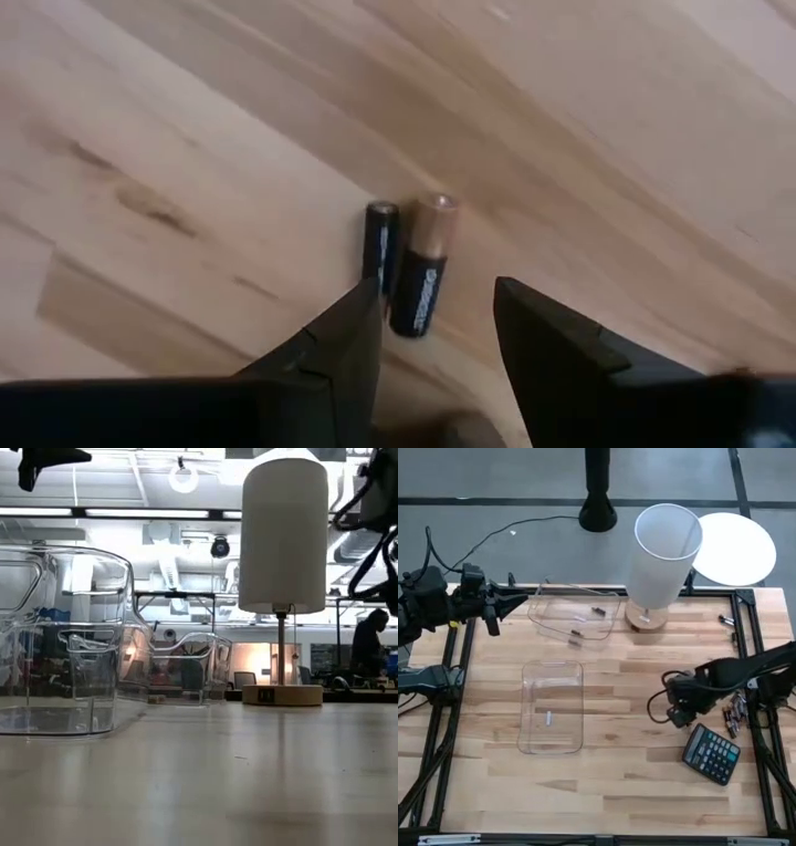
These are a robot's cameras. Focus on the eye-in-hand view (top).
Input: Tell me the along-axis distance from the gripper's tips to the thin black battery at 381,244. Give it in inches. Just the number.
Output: 1.0
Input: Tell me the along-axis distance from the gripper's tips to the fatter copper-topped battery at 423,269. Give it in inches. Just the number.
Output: 0.8
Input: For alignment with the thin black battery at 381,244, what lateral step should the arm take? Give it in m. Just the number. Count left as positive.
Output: 0.017
